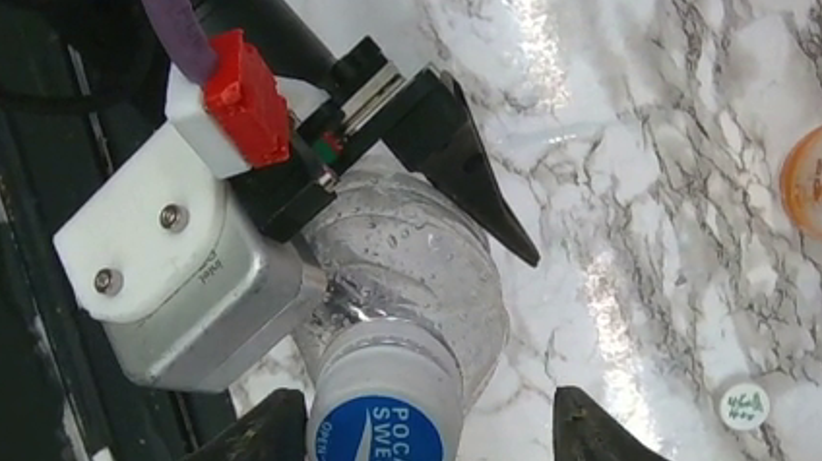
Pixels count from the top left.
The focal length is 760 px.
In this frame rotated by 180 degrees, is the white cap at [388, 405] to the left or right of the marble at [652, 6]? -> right
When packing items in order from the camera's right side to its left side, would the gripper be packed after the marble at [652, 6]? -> yes
